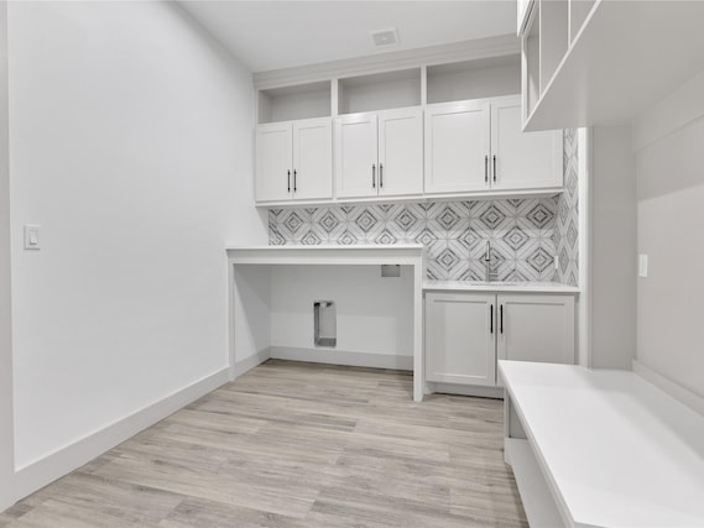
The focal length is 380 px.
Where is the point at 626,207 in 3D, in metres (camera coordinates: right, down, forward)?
(1.15, -0.24, 1.61)

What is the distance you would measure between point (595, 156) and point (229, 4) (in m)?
2.36

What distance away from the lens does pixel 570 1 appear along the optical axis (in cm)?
105

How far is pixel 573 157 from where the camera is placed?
2.56 meters

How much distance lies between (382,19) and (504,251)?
1967mm

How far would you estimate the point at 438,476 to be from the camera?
172 centimetres

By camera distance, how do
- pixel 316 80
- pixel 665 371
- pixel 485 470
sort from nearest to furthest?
pixel 665 371, pixel 485 470, pixel 316 80

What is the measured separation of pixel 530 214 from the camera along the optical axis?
3085mm

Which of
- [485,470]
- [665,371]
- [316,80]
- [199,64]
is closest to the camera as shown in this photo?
[665,371]

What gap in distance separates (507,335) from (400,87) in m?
2.31

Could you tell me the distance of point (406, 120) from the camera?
3.08m

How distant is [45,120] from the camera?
1.65m

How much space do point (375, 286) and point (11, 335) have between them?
2.49 m

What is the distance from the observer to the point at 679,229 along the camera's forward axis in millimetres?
1295

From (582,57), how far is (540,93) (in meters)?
0.40

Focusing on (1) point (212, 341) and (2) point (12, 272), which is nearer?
(2) point (12, 272)

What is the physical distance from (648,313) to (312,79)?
9.70 feet

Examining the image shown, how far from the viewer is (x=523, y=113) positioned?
1657mm

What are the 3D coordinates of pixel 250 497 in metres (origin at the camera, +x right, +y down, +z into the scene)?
(-0.42, 0.97, 1.57)

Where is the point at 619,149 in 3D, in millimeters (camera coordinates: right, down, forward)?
(1124, -484, 1616)

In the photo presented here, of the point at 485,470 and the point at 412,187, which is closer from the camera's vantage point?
the point at 485,470

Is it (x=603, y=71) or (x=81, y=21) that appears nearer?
(x=603, y=71)

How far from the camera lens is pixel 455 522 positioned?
1.43 meters
